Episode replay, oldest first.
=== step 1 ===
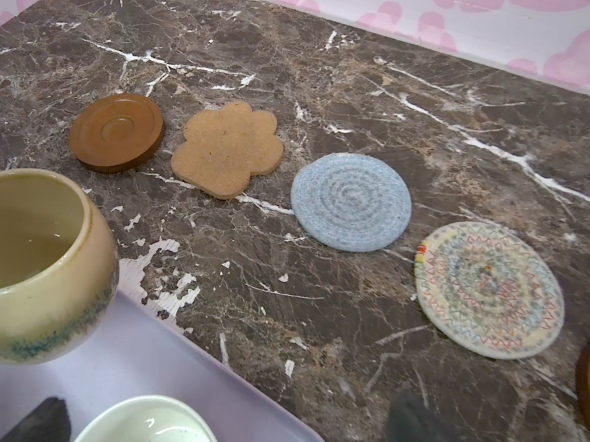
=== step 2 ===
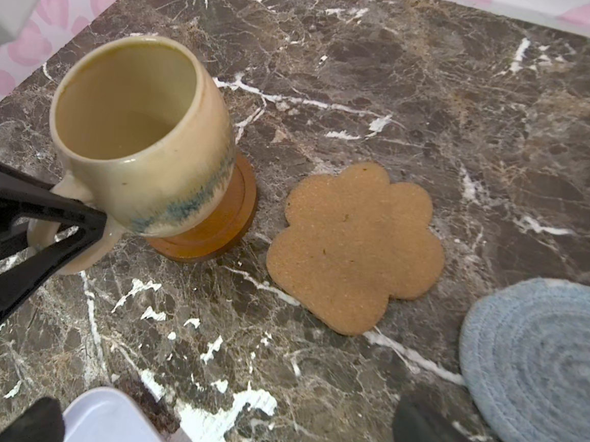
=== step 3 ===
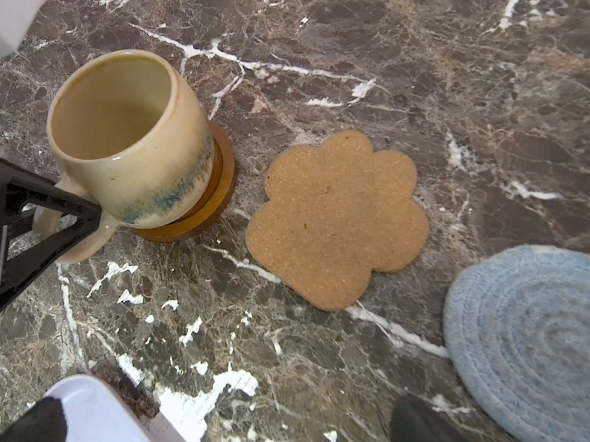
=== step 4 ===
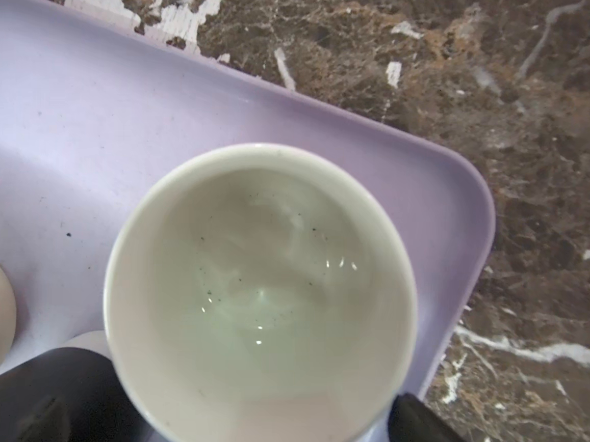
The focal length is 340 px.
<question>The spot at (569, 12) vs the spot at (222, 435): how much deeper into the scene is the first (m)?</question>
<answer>0.082 m.</answer>
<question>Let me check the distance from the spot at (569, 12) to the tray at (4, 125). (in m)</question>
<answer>0.287 m.</answer>
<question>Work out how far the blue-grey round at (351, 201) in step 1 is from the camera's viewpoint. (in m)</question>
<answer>0.340 m.</answer>
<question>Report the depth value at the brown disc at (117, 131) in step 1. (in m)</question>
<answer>0.362 m.</answer>
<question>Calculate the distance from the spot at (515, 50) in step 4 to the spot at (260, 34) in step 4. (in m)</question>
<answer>0.119 m.</answer>
